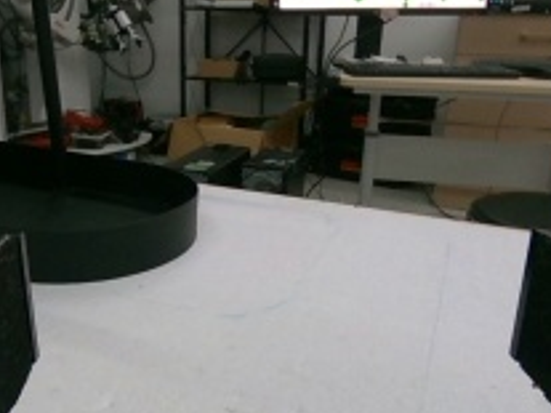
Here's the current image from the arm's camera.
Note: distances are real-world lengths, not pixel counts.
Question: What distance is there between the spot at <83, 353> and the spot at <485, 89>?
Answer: It comes to 1.34 m.

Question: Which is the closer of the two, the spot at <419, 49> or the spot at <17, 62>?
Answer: Looks like the spot at <17, 62>.

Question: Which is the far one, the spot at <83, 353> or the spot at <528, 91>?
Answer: Farther: the spot at <528, 91>

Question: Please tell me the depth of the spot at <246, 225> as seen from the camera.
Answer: Approximately 0.40 m.

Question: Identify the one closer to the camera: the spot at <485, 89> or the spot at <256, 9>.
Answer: That would be the spot at <485, 89>.

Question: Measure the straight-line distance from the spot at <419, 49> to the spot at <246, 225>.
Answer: I get 2.97 m.

